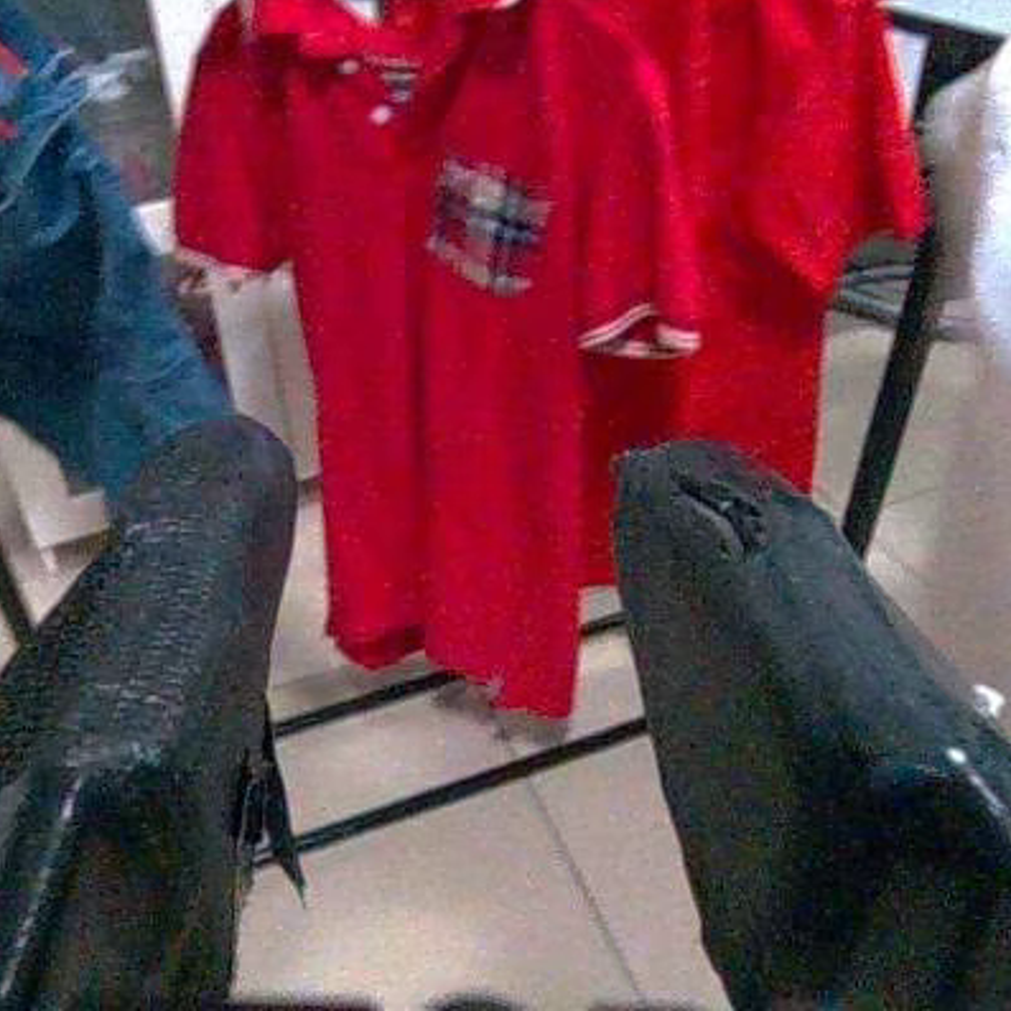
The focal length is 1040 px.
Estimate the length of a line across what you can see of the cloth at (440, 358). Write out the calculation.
Actual size ≈ 54.2 cm
Endpoints: (427, 1), (453, 667)
Size in the image = √((453 - 427)² + (667 - 1)²) = 667 px
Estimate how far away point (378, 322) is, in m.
0.80
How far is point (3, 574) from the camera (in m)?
0.81
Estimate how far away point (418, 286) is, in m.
0.78
